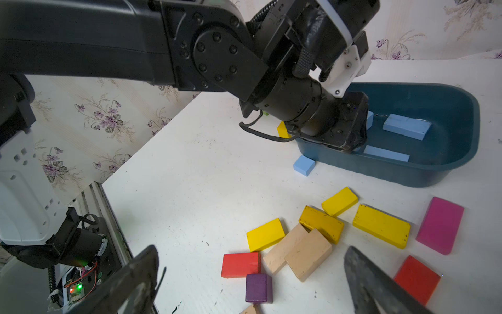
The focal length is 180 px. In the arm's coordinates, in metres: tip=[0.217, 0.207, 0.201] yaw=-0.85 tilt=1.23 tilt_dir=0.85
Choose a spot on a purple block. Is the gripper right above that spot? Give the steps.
Purple block: pixel (258, 281)
Going straight down, the gripper lands at: (305, 301)
Error right in the image: about -0.055 m
Error up in the image: about 0.018 m
Image right, in the arm's axes = (cos(yaw), sin(yaw)) = (cos(-0.85), sin(-0.85)) = (0.660, -0.751)
Image up, in the arm's axes = (-sin(yaw), cos(yaw)) = (0.751, 0.660)
Move = error right * image right + error up * image up = -0.055 * (0.660, -0.751) + 0.018 * (0.751, 0.660) = (-0.023, 0.053) m
Target = tip + move = (0.217, 0.207) + (-0.023, 0.053) = (0.194, 0.260) m
Distance to move = sqrt((-0.023)^2 + 0.053^2) = 0.058 m
Lined up (within 0.02 m)? 0.058 >= 0.02, so no
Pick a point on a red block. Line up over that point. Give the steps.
Red block: pixel (241, 264)
Going straight down, the gripper lands at: (305, 301)
Error right in the image: about -0.086 m
Error up in the image: about 0.043 m
Image right, in the arm's axes = (cos(yaw), sin(yaw)) = (cos(-0.85), sin(-0.85)) = (0.660, -0.751)
Image up, in the arm's axes = (-sin(yaw), cos(yaw)) = (0.751, 0.660)
Move = error right * image right + error up * image up = -0.086 * (0.660, -0.751) + 0.043 * (0.751, 0.660) = (-0.024, 0.093) m
Target = tip + move = (0.217, 0.207) + (-0.024, 0.093) = (0.193, 0.300) m
Distance to move = sqrt((-0.024)^2 + 0.093^2) = 0.096 m
Already lined up (within 0.02 m)? 0.096 >= 0.02, so no
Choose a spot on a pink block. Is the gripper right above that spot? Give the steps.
Pink block: pixel (438, 230)
Going straight down, the gripper lands at: (305, 301)
Error right in the image: about 0.174 m
Error up in the image: about 0.057 m
Image right, in the arm's axes = (cos(yaw), sin(yaw)) = (cos(-0.85), sin(-0.85)) = (0.660, -0.751)
Image up, in the arm's axes = (-sin(yaw), cos(yaw)) = (0.751, 0.660)
Move = error right * image right + error up * image up = 0.174 * (0.660, -0.751) + 0.057 * (0.751, 0.660) = (0.158, -0.093) m
Target = tip + move = (0.217, 0.207) + (0.158, -0.093) = (0.375, 0.114) m
Distance to move = sqrt(0.158^2 + (-0.093)^2) = 0.183 m
Lined up (within 0.02 m)? 0.183 >= 0.02, so no
